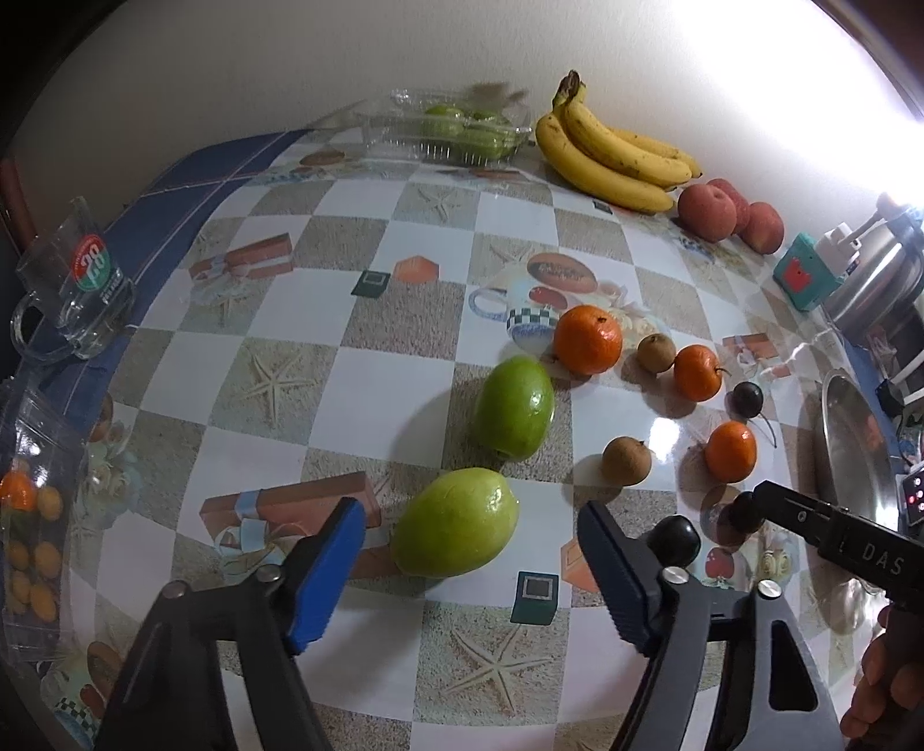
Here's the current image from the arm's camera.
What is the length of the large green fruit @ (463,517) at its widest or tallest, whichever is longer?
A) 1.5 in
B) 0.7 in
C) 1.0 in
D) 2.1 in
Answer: D
